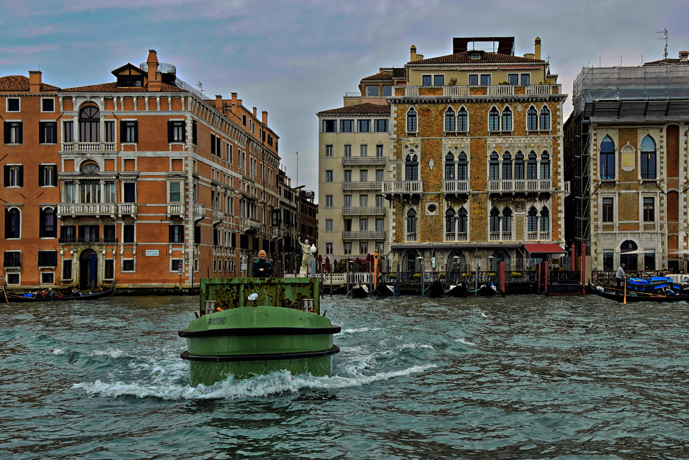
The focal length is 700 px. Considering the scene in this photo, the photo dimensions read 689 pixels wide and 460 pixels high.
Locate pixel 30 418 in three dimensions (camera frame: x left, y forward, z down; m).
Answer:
(3.95, 8.81, 2.38)

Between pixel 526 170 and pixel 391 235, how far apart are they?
29.5 feet

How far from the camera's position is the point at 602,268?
41.3 metres

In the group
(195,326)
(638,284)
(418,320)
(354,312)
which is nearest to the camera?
(195,326)

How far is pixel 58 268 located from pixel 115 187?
564cm

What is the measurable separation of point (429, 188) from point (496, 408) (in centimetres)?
3382

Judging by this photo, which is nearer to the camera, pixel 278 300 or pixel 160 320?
pixel 278 300

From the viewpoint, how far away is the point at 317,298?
1125 centimetres

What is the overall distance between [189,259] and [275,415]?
107ft

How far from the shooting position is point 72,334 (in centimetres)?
1794

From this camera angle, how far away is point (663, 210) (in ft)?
136

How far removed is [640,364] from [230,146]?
40101 millimetres

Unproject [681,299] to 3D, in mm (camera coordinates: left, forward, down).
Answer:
(-14785, 30734, 3054)

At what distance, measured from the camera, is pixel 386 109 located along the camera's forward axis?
169ft

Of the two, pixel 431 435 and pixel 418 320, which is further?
pixel 418 320

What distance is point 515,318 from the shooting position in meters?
22.0

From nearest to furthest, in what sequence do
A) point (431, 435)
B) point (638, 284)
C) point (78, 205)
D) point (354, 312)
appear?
1. point (431, 435)
2. point (354, 312)
3. point (638, 284)
4. point (78, 205)

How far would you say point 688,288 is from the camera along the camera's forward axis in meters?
32.6

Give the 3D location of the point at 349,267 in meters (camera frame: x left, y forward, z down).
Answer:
(-0.32, 45.34, 2.44)

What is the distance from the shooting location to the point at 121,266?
39.9 m

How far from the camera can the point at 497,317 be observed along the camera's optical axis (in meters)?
22.4

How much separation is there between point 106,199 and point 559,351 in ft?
105

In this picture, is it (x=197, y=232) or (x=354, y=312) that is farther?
(x=197, y=232)
